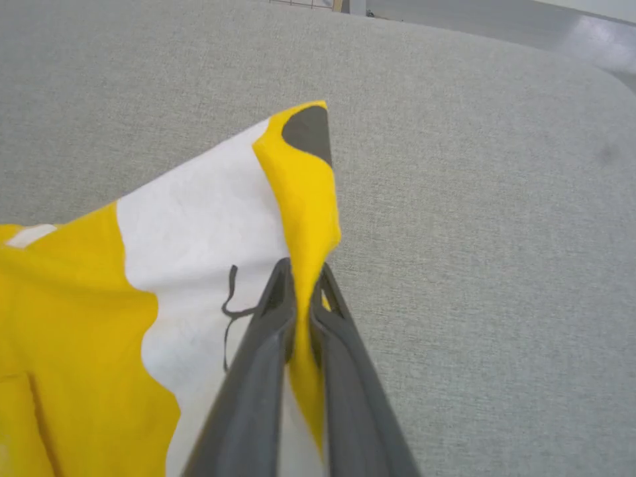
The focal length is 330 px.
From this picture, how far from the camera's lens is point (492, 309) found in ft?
0.676

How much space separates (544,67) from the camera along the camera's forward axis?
322 millimetres

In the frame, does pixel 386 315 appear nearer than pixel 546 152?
Yes

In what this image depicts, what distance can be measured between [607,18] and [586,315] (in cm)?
113.0

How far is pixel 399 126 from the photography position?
252 millimetres

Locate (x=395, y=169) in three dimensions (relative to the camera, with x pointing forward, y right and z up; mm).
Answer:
(234, 54, 47)

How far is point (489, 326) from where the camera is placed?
202mm

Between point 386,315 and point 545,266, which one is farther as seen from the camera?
point 545,266

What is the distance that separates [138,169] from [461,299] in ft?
0.712

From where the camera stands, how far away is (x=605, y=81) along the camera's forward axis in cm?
33.2

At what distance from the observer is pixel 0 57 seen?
0.744ft

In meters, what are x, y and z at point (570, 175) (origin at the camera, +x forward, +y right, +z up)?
(0.262, 0.192, 0.048)

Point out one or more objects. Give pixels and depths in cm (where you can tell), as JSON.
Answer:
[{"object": "mustard-yellow cotton short-sleeved T-shirt", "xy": [65, 284], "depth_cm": 14.1}, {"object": "black whisker lines", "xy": [230, 314]}]

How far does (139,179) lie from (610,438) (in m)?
0.320

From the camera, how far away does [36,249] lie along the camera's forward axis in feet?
0.473

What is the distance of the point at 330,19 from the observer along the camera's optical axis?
0.299 metres

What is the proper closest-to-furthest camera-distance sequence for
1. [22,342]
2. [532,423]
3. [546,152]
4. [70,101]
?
[22,342] → [532,423] → [70,101] → [546,152]

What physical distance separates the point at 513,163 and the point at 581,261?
8.2 centimetres
